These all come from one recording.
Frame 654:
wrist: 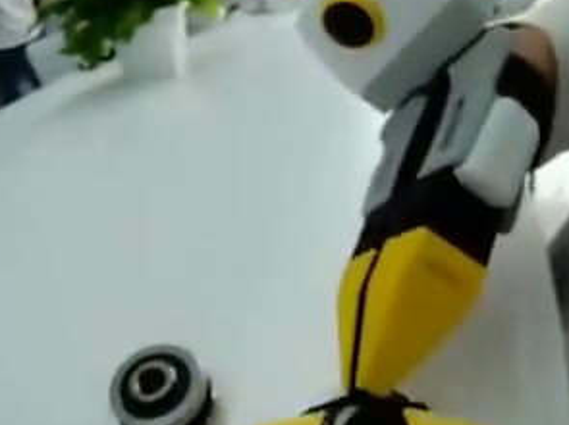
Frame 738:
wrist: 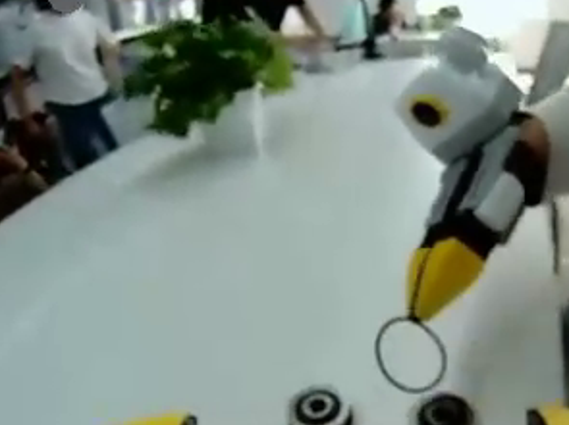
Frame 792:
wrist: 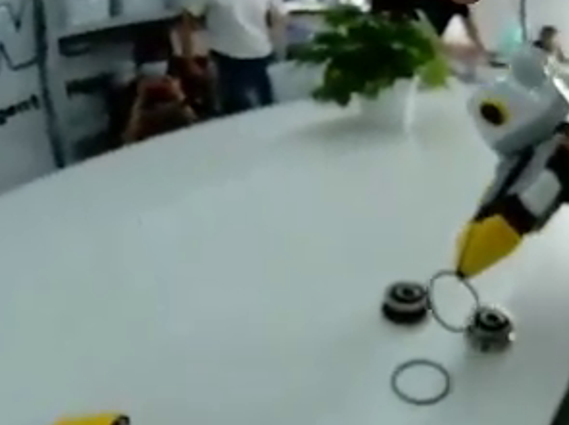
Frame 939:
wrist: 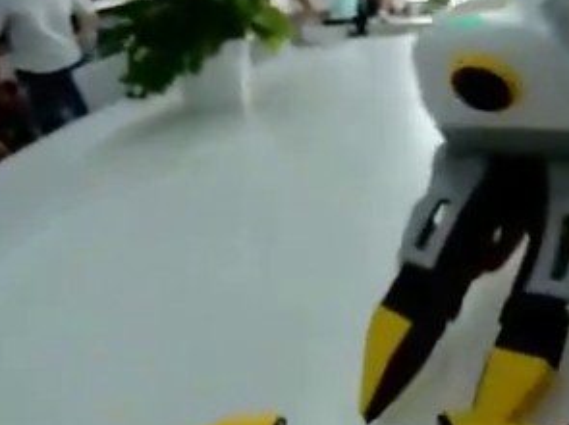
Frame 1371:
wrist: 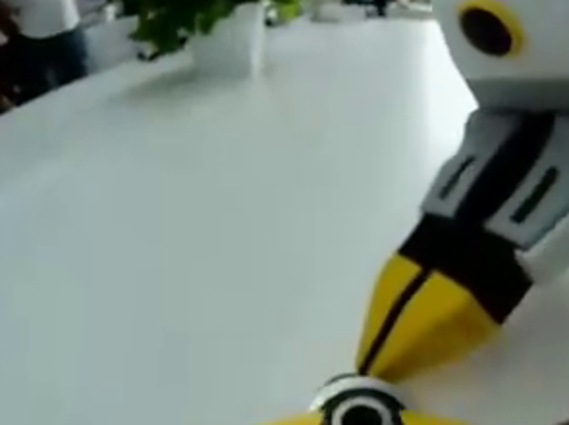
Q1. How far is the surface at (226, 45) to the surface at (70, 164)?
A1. Straight-line distance, the surface at (226, 45) to the surface at (70, 164): 14.9 in.

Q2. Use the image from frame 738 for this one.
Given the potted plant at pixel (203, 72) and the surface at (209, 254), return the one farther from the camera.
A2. Out of the potted plant at pixel (203, 72) and the surface at (209, 254), the one further from the camera is the potted plant at pixel (203, 72).

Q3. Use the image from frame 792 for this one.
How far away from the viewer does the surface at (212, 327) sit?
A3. The z-distance from the camera to the surface at (212, 327) is 14.4 in.

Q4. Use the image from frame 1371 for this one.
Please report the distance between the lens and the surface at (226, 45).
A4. The estimated depth of the surface at (226, 45) from the camera is 26.7 in.

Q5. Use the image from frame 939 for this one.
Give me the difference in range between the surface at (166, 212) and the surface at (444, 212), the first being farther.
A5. The front-to-back separation from the surface at (444, 212) back to the surface at (166, 212) is 8.7 in.

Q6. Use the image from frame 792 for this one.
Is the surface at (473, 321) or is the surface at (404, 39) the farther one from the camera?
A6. Of the pair the surface at (473, 321) and the surface at (404, 39), the one farther out is the surface at (404, 39).

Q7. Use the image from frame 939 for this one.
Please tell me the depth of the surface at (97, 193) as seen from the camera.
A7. Relative to the camera, the surface at (97, 193) sits at a depth of 19.1 in.

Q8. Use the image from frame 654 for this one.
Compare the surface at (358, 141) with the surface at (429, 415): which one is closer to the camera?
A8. For the surface at (358, 141) versus the surface at (429, 415), closer to the camera is the surface at (429, 415).

